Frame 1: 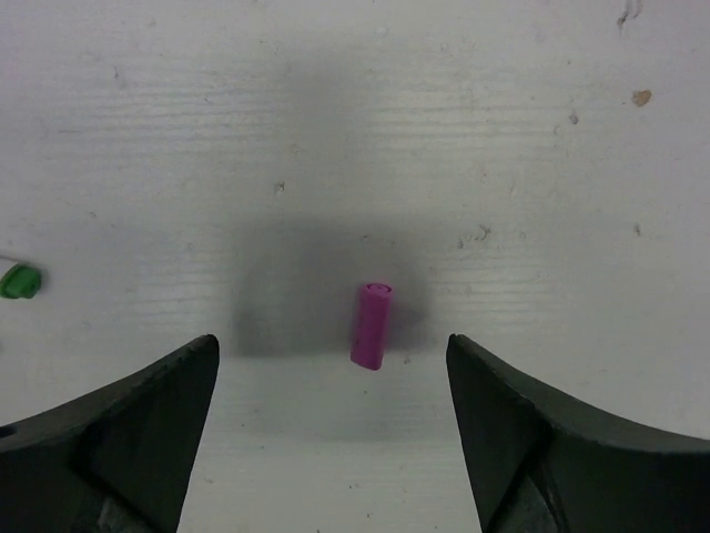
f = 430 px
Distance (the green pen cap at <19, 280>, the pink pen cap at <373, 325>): 4.9in.
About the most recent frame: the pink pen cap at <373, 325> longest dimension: 1.3in.
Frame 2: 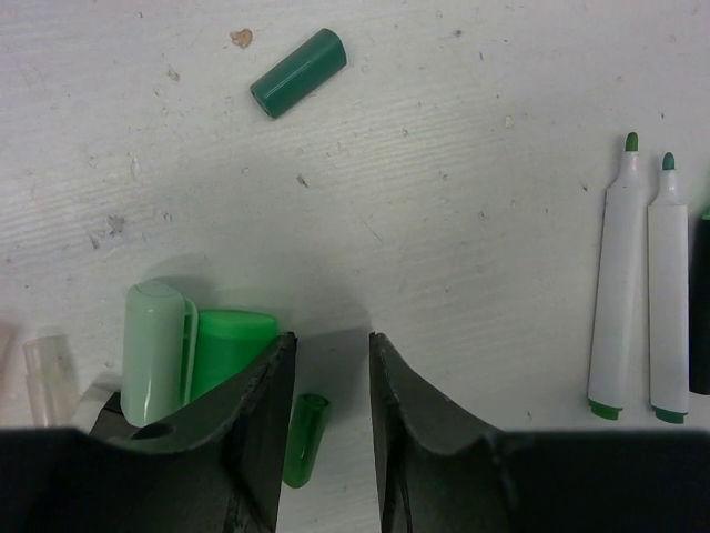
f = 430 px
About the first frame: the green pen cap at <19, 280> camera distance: 5.8in.
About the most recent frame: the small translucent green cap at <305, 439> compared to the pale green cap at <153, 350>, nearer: The pale green cap.
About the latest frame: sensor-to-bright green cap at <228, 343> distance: 5.3in.
